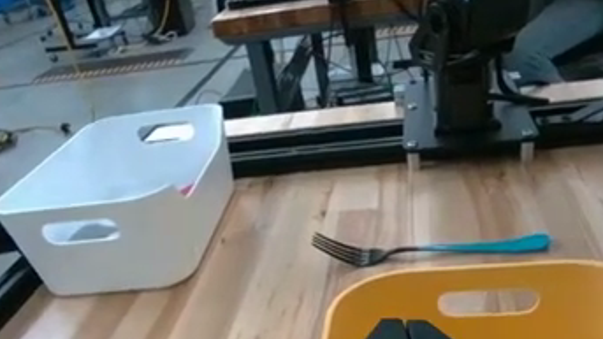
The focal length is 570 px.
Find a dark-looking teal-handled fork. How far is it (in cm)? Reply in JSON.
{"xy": [363, 257], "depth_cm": 43.1}
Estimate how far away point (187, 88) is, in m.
3.859
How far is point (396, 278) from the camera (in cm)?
27.7
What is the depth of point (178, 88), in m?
3.902
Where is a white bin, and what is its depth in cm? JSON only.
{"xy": [113, 209], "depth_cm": 39.7}
